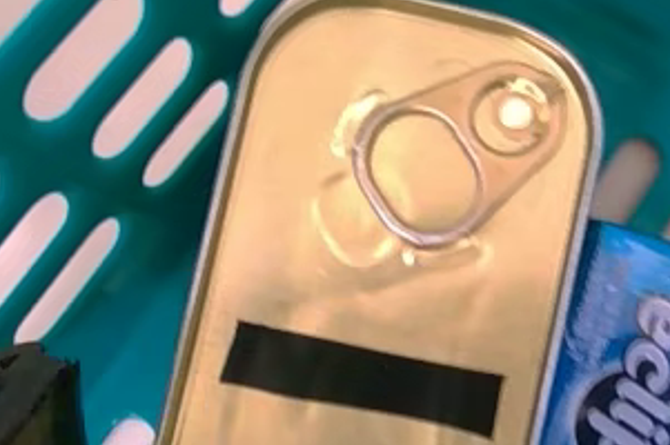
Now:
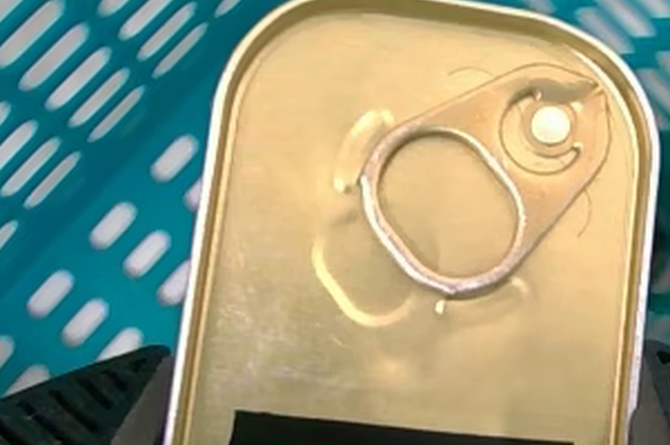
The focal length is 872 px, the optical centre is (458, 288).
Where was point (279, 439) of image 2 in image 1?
moved
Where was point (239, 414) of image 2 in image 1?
moved
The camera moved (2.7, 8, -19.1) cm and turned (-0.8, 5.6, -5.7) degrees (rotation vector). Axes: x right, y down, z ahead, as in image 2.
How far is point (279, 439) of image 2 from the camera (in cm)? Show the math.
Same point in image 1: it moved, so can't triangulate
Depth ≈ 11.2 cm
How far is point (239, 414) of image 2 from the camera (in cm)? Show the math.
Same point in image 1: it moved, so can't triangulate
Depth ≈ 11.2 cm
